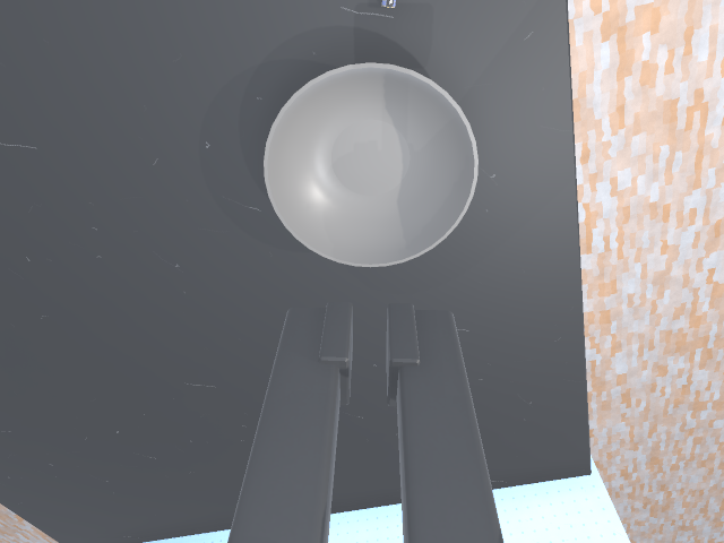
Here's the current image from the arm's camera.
**Estimate the camera's range to the point at (587,421). Measure in cm. Roughly is fine.**
60 cm

**Which object lies further away from the lens, the bowl @ (370,164) or the point at (522,319)?**
the point at (522,319)

**camera-to-point at (181,542) minus camera-to-point at (439,169) in cm? Roughly is fine.**
41 cm

**how far away is the bowl @ (370,164) from the point at (587,421)
Measure in cm. Roughly is fine.**
47 cm

